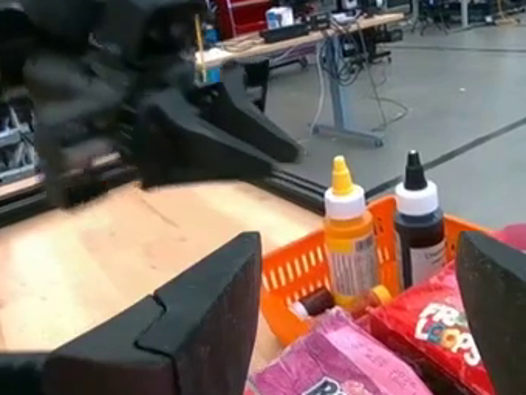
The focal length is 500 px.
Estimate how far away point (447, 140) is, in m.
3.08
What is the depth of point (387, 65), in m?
5.23
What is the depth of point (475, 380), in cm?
14.8
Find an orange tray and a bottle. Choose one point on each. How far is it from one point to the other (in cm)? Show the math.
Orange tray: at (294, 265), depth: about 36.7 cm
Bottle: at (418, 202), depth: about 32.5 cm
Difference in the image plane: about 9.5 cm
Depth difference = 36.7 - 32.5 = 4.2 cm
Total distance = sqrt(difference in the image plane^2 + depth difference^2) = sqrt(9.5^2 + 4.2^2) = 10.4 cm
